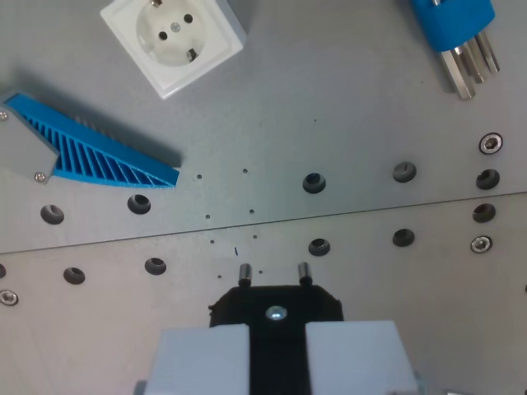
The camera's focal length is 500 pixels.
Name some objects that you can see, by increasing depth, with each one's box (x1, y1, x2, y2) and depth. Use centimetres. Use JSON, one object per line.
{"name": "white power socket", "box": [100, 0, 246, 99], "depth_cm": 31.1}
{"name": "blue hex key set", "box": [412, 0, 500, 100], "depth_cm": 32.2}
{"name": "blue ribbed plastic finger", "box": [6, 94, 179, 188], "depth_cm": 34.6}

